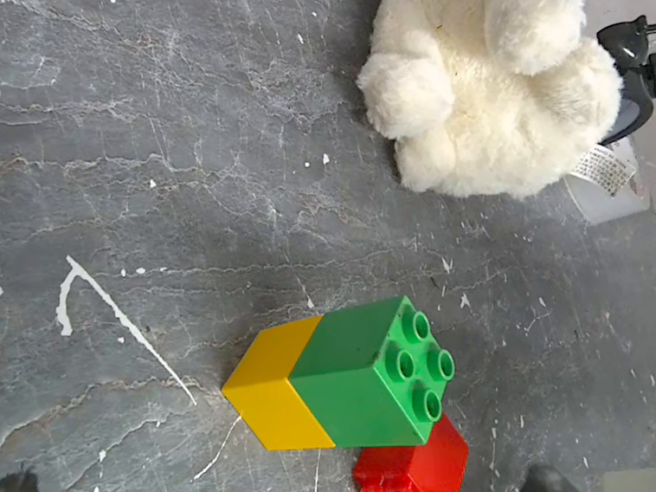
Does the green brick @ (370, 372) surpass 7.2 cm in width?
nope
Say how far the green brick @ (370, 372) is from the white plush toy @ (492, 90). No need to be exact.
Close to 21 cm.
